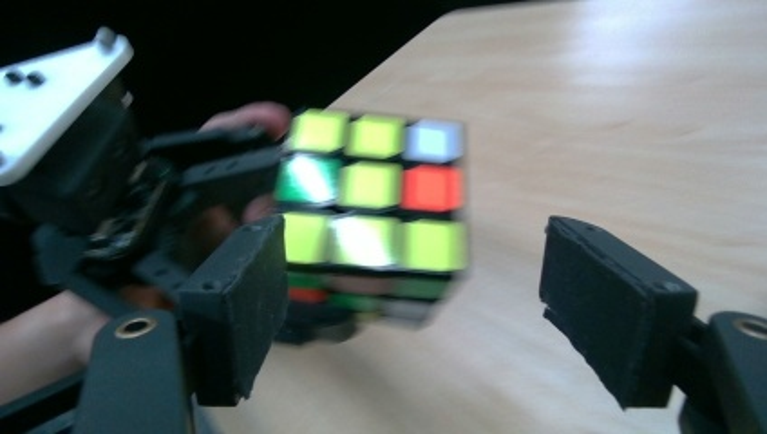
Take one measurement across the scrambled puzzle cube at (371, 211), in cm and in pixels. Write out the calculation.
Physical span ≈ 8.1 cm
Endpoints: (364, 319), (379, 115)
Apparent span = sqrt((379 - 364)^2 + (319 - 115)^2) = 205 px
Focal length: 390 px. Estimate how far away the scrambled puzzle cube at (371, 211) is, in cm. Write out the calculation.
Depth = focal length * physical span / apparent span = 390 * 8.1 / 205 = 15.4 cm
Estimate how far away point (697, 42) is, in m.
0.34
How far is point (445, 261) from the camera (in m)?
0.13
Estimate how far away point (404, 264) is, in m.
0.13
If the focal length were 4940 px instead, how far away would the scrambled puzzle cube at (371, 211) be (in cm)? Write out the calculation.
Depth = focal length * physical span / apparent span = 4940 * 8.1 / 205 = 195.2 cm
